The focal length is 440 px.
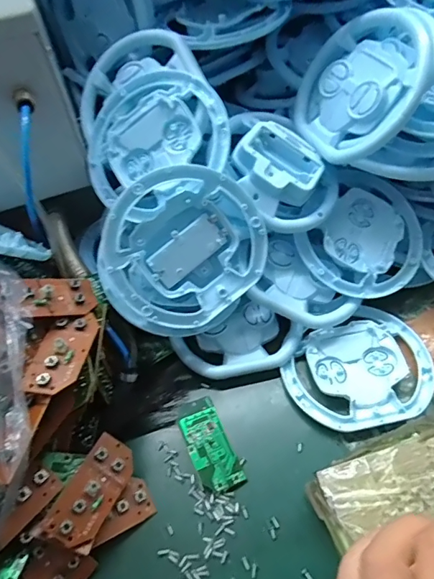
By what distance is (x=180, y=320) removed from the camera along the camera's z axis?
30.0 centimetres

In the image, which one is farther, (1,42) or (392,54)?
(392,54)

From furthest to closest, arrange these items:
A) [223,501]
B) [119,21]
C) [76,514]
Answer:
1. [119,21]
2. [223,501]
3. [76,514]

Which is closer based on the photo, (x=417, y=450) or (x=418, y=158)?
(x=417, y=450)

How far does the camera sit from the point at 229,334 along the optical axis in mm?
337

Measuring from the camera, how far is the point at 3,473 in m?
0.22

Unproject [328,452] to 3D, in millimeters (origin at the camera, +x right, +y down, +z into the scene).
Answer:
(74, 108, 291)

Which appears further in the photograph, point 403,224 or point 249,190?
point 403,224

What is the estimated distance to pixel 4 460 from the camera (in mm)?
218

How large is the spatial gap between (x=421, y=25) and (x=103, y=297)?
273 millimetres

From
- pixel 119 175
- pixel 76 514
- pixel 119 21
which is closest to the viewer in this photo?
pixel 76 514

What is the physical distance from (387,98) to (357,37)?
0.205 feet

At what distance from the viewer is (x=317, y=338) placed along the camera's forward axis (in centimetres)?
33.1

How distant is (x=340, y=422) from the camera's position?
29.5 centimetres

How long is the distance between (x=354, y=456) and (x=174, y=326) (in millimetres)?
140

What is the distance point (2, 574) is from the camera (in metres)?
0.24

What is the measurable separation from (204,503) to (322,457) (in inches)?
3.23

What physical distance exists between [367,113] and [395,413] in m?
0.20

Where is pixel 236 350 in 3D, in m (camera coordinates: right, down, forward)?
(0.014, 0.046, 0.330)

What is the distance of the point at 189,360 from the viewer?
327 mm

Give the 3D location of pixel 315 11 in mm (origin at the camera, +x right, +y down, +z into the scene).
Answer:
(85, -243, 382)

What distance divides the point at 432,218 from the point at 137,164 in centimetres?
24.7

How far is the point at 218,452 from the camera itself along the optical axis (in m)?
0.29
